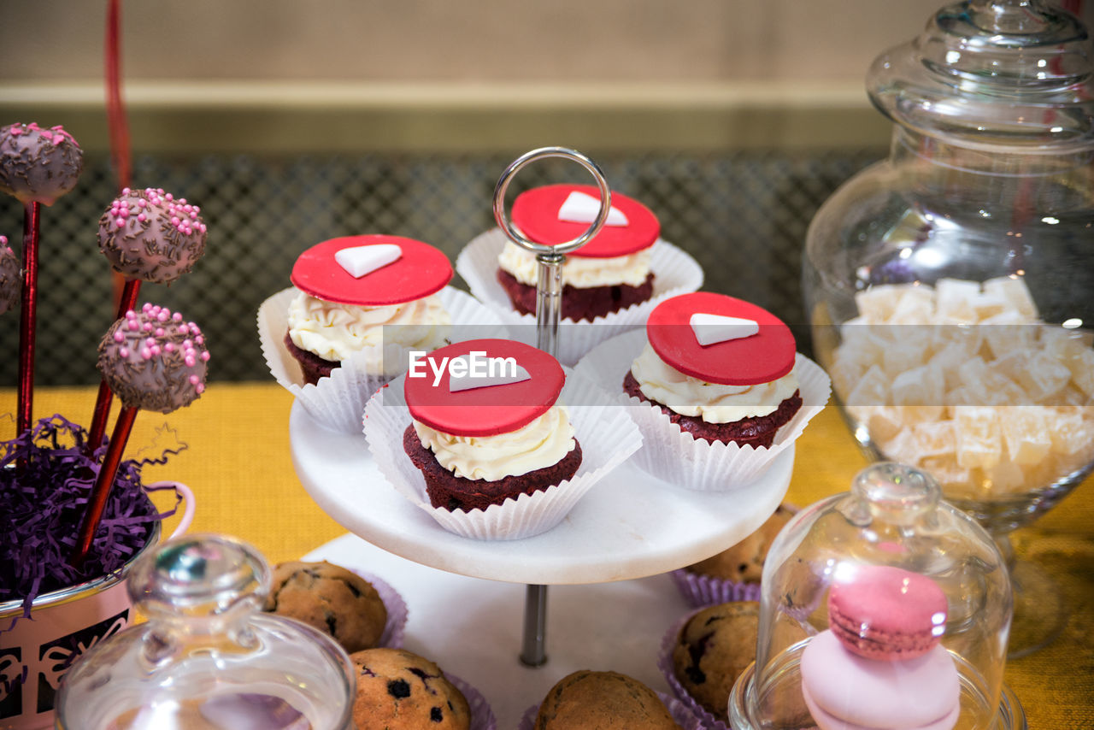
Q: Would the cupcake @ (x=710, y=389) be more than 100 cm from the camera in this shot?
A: No
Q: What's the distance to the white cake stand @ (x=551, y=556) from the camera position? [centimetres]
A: 65.2
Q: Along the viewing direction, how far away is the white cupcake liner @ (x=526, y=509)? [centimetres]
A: 65.0
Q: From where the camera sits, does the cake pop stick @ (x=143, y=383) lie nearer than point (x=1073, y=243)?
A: Yes
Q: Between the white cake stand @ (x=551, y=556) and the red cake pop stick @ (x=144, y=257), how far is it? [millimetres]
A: 203
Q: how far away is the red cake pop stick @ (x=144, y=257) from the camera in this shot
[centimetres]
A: 62.8
